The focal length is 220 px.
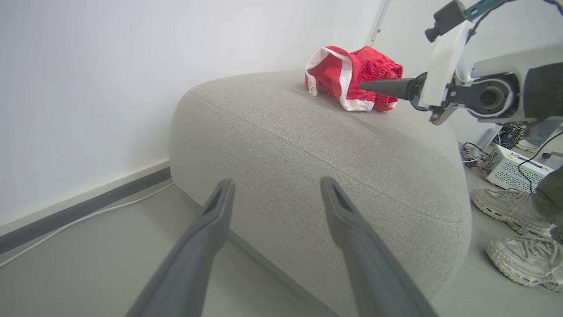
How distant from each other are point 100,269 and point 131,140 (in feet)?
0.985

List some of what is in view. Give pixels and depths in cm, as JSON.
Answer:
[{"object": "pale wall", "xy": [88, 65], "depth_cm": 37.9}, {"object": "white box", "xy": [512, 169], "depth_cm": 99.4}]

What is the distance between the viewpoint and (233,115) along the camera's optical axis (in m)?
0.360

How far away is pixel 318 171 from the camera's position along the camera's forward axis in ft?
0.969

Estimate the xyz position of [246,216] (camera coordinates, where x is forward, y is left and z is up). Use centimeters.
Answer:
(37.2, 6.1, -8.5)

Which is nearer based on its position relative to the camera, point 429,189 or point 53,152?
point 429,189

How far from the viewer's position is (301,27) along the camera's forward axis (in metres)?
0.813

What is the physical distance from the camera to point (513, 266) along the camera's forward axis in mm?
586

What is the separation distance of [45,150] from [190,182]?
28.7 centimetres

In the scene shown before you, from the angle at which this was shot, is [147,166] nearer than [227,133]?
No

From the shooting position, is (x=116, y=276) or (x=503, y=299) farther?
(x=503, y=299)

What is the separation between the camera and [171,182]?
657mm

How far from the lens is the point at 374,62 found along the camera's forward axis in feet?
1.203

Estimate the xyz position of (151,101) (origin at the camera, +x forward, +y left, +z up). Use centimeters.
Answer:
(52.1, 32.4, 16.1)

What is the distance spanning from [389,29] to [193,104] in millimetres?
1446

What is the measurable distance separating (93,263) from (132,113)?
335 millimetres

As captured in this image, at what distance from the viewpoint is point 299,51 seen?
90.0cm

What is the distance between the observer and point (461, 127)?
1297 mm
